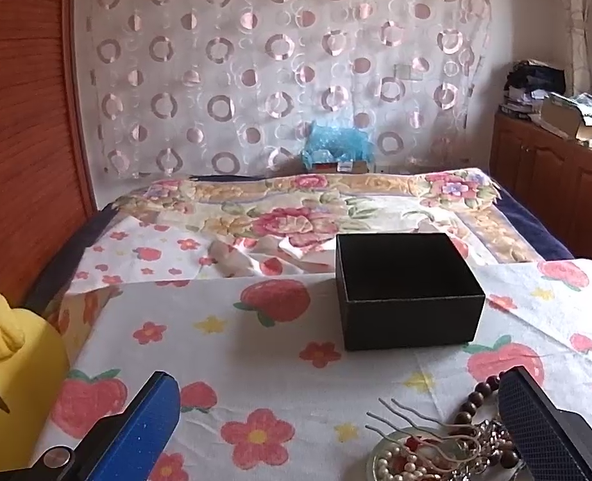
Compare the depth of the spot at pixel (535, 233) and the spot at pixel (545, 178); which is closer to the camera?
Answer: The spot at pixel (535, 233).
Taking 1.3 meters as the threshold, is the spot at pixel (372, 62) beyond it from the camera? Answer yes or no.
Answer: Yes
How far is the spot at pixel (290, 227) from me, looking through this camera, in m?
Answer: Close to 1.23 meters.
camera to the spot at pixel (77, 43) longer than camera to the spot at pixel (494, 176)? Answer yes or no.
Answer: No
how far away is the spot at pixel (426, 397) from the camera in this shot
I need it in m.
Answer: Roughly 0.29 meters from the viewpoint.
